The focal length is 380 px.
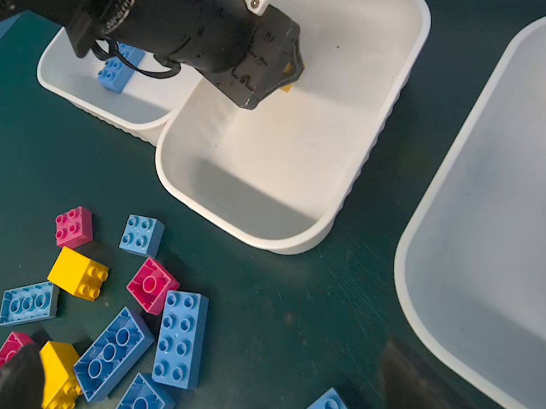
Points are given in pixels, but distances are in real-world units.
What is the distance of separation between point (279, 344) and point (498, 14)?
33.9 centimetres

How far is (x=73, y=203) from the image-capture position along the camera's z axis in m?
0.40

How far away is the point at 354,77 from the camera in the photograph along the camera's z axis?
1.225 ft

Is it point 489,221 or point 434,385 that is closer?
point 434,385

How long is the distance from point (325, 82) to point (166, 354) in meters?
0.27

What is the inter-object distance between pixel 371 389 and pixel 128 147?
31.8cm

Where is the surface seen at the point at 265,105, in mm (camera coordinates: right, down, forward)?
(-10, -98, 385)

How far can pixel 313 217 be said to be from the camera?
0.34 metres

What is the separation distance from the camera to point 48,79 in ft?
1.33

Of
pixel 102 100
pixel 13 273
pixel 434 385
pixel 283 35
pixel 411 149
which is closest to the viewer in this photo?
pixel 434 385

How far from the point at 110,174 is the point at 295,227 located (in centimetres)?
22.1

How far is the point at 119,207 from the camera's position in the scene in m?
0.39

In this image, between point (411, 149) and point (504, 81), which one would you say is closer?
point (504, 81)

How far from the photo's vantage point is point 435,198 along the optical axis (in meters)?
0.26

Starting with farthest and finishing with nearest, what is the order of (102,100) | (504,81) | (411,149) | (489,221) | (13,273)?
1. (102,100)
2. (13,273)
3. (411,149)
4. (489,221)
5. (504,81)

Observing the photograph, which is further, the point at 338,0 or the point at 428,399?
the point at 338,0

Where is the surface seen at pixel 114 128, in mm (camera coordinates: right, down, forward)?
(-196, -87, 430)

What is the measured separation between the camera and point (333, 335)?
305 millimetres

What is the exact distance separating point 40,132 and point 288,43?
384 mm

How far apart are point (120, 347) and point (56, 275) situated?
3.70 inches

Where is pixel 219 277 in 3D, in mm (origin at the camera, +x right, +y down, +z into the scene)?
(-50, 58, 338)

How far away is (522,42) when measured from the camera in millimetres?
282

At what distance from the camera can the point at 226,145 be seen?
37.9cm
